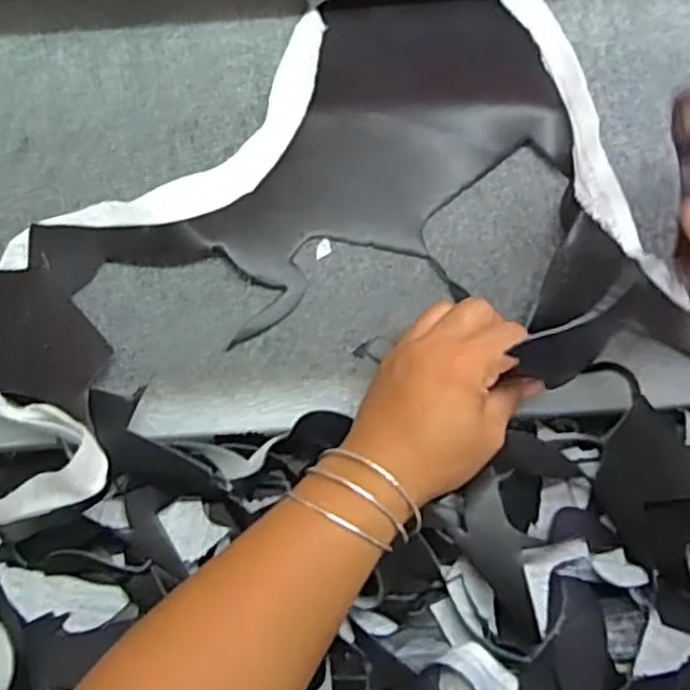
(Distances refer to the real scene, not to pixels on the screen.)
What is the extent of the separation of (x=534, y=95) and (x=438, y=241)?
13.0 cm

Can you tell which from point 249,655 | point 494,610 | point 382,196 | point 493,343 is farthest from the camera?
point 382,196

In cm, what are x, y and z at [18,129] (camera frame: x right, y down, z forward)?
(-22.9, -15.1, 46.7)

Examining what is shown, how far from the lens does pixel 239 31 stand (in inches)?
19.86

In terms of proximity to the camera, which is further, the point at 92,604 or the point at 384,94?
the point at 384,94

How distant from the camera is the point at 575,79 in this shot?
493mm

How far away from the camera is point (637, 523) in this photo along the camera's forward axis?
45.6 centimetres

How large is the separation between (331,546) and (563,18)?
16.51 inches

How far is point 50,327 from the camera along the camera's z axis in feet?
1.409

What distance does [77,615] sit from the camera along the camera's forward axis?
1.370ft

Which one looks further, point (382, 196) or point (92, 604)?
point (382, 196)

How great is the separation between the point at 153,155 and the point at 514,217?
0.252 metres

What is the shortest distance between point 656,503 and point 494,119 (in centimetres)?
26.6

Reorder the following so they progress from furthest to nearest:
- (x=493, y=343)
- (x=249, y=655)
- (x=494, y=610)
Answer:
1. (x=494, y=610)
2. (x=493, y=343)
3. (x=249, y=655)

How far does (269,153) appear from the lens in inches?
18.73

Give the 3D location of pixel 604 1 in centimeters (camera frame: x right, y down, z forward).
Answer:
(19.4, -25.9, 53.6)

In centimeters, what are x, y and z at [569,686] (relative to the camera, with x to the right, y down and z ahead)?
(12.6, 19.3, 42.6)

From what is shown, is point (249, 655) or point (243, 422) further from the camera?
point (243, 422)

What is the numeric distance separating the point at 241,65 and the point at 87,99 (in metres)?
0.113

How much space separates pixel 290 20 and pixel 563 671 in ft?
1.524

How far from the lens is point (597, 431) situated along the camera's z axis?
0.473 metres

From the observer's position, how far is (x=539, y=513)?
0.460 metres

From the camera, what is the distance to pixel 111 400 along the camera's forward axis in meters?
0.414
